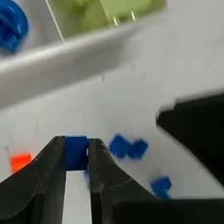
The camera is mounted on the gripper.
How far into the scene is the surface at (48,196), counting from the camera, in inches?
3.5 inches.
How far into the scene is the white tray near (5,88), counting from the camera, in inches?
10.3 inches.
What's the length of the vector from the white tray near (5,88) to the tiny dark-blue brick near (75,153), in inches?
6.1 inches.
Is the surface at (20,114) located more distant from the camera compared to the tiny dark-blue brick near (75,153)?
Yes.
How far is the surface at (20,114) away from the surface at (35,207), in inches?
7.7 inches.
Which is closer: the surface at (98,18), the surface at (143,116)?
The surface at (98,18).
